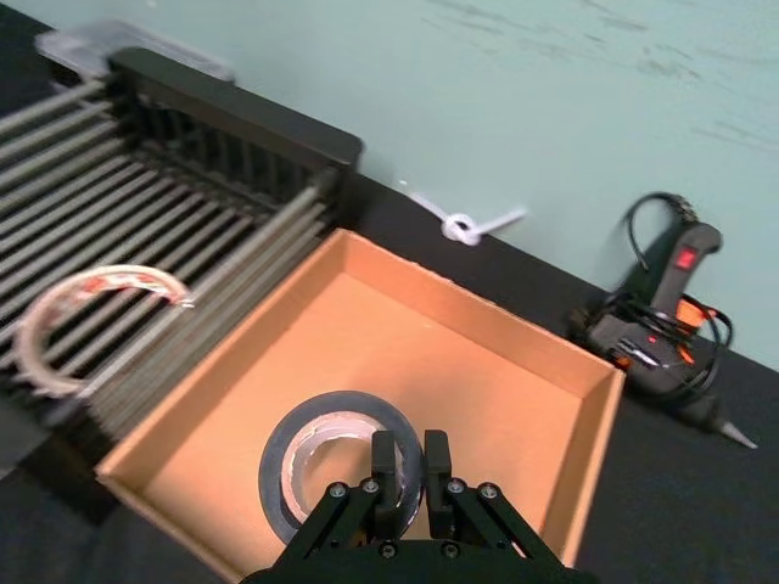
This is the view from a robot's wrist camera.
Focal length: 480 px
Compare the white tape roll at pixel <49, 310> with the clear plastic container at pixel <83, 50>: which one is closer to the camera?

the white tape roll

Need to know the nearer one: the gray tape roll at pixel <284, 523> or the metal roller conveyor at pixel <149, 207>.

the gray tape roll

